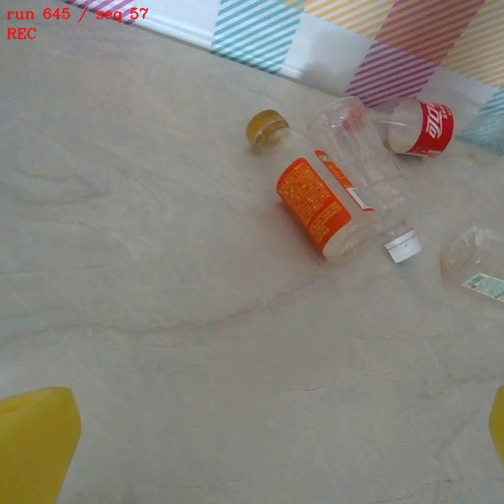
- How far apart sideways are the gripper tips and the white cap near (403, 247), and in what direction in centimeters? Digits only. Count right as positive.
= +11.5
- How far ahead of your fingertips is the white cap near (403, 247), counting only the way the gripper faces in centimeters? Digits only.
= 28.2
